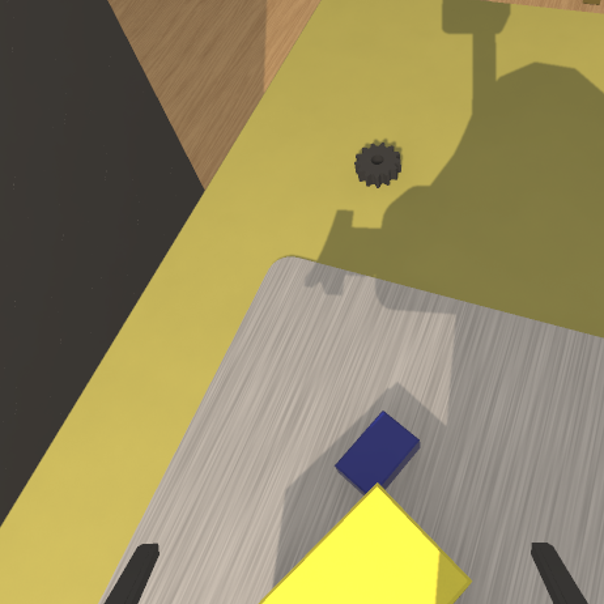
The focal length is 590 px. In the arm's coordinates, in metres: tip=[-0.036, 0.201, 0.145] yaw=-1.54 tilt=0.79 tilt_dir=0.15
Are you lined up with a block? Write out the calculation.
Block: at (360, 586)
Spot straight below the gripper: (368, 571)
Error right in the image ≈ -0.004 m
Error up in the image ≈ -0.006 m
Image right, in the arm's axes = (cos(yaw), sin(yaw)) = (cos(-1.54), sin(-1.54)) = (0.031, -1.000)
Image up, in the arm's axes = (-sin(yaw), cos(yaw)) = (1.000, 0.031)
Move = error right · image right + error up · image up = -0.004 · (0.031, -1.000) + (-0.006) · (1.000, 0.031) = (-0.006, 0.004) m
Target = tip + move = (-0.036, 0.201) + (-0.006, 0.004) = (-0.042, 0.205) m
Distance to move = √((-0.006)² + 0.004²) = 0.007 m
Lined up (within 0.02 m)? 0.007 < 0.02, so yes
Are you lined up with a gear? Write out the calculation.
Gear: at (378, 165)
Spot straight below the gripper: (368, 571)
Error right in the image ≈ 0.010 m
Error up in the image ≈ 0.264 m
Image right, in the arm's axes = (cos(yaw), sin(yaw)) = (cos(-1.54), sin(-1.54)) = (0.031, -1.000)
Image up, in the arm's axes = (-sin(yaw), cos(yaw)) = (1.000, 0.031)
Move = error right · image right + error up · image up = 0.010 · (0.031, -1.000) + 0.264 · (1.000, 0.031) = (0.264, -0.002) m
Target = tip + move = (-0.036, 0.201) + (0.264, -0.002) = (0.228, 0.199) m
Distance to move = √(0.264² + (-0.002)²) = 0.264 m
Lined up (within 0.02 m)? 0.264 ≥ 0.02, so no
